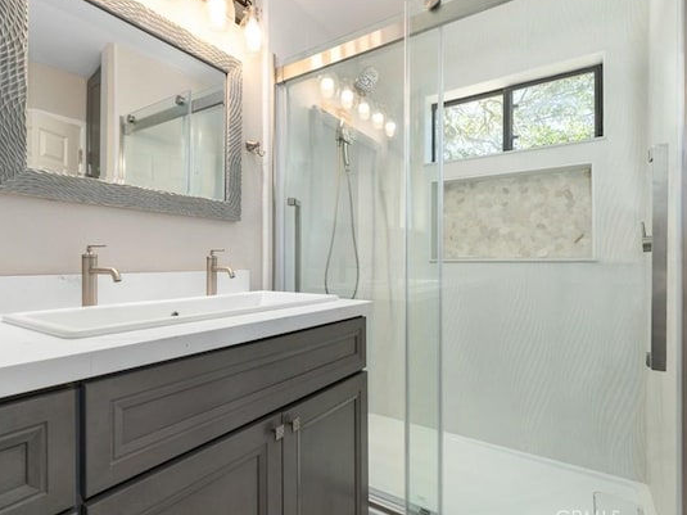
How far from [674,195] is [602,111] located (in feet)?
2.82

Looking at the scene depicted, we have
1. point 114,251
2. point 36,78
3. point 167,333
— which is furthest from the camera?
point 114,251

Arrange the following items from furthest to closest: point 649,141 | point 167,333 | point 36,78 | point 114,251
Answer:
point 649,141 → point 114,251 → point 36,78 → point 167,333

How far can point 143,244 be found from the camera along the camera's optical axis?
1285mm

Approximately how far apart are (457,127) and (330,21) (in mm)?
992

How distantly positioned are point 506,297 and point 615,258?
50cm

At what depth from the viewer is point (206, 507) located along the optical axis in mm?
734

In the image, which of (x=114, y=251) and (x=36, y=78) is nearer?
(x=36, y=78)

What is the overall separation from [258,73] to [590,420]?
7.48 feet

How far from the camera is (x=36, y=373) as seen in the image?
50 centimetres

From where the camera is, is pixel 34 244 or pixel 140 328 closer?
pixel 140 328

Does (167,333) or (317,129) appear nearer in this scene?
(167,333)

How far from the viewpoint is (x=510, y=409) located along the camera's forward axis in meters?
2.01

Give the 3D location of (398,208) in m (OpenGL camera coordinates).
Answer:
(0.26, 0.23, -1.79)

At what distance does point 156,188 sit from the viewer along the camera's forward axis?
1.32 meters

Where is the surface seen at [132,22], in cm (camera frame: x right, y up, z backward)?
(-72, 80, -125)

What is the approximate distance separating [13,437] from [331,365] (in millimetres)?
743

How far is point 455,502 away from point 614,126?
1.78m

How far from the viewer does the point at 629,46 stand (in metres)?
1.74

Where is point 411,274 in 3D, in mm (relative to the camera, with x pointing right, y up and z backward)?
(297, -73, -1689)

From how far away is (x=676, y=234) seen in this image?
45.2 inches

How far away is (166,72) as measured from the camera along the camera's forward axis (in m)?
1.38

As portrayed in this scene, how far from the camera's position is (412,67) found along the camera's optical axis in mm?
1664
